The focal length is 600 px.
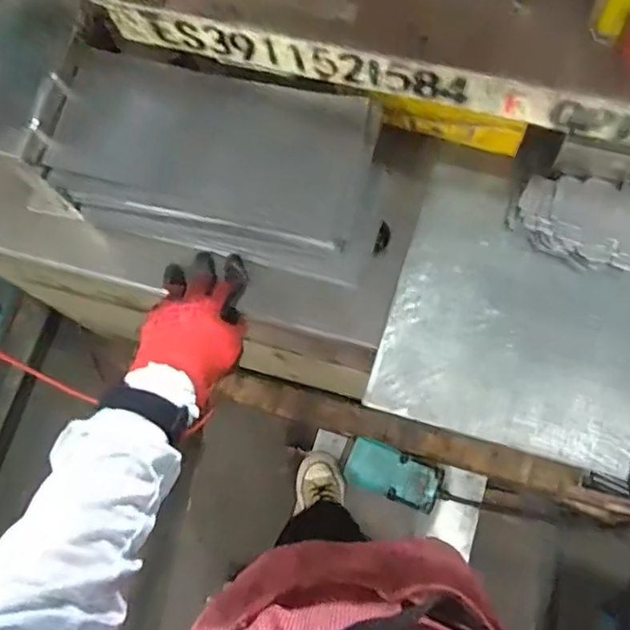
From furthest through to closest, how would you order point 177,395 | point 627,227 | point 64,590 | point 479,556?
point 479,556 → point 627,227 → point 177,395 → point 64,590

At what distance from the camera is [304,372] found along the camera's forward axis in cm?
128.3

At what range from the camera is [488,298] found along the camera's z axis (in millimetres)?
566

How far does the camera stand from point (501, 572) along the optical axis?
1395mm

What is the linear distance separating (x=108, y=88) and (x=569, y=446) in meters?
0.513

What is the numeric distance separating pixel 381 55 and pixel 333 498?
96.1 cm

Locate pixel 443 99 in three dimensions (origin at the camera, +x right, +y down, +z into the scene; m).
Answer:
(0.118, -0.193, 0.534)

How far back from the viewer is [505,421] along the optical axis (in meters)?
0.540

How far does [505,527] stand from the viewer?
143.4cm

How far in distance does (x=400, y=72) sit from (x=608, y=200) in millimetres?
226

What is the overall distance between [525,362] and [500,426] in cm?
6.5

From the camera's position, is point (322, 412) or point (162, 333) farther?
point (322, 412)

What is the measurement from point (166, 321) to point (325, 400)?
85.7cm

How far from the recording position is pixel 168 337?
19.76 inches

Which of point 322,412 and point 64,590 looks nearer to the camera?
point 64,590

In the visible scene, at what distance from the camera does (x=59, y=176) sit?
0.559m

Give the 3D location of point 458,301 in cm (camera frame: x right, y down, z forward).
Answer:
(14.2, -1.2, 57.1)

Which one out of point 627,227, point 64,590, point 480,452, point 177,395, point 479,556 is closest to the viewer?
point 64,590

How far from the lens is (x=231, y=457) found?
1623 millimetres

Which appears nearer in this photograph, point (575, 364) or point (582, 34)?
point (582, 34)

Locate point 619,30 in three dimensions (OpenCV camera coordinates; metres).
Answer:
(0.247, -0.228, 0.466)

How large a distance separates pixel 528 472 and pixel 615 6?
3.377 ft

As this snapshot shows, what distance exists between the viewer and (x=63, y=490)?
403 mm
